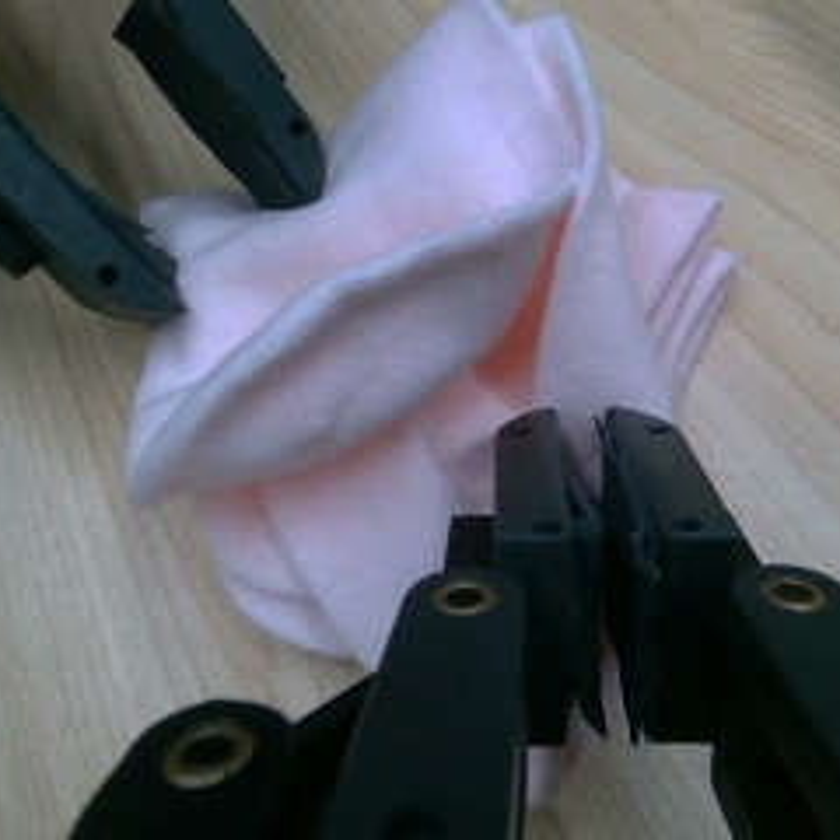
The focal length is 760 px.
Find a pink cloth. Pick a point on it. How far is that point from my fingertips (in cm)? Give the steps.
Where the fingertips would meet: pixel (577, 464), depth ≈ 11.2 cm
Pink cloth: pixel (488, 285), depth ≈ 9.7 cm
Ahead = object depth - fingertip depth = 9.7 - 11.2 = -1.5 cm
Right of the fingertips ≈ -1.2 cm
Down from the fingertips ≈ -2.4 cm
Total distance = √(ahead² + right² + down²) = √((-1.5)² + (-1.2)² + (-2.4)²) = 3.1 cm
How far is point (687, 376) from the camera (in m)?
0.133
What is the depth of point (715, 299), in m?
0.138
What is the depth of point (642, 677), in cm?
7.0
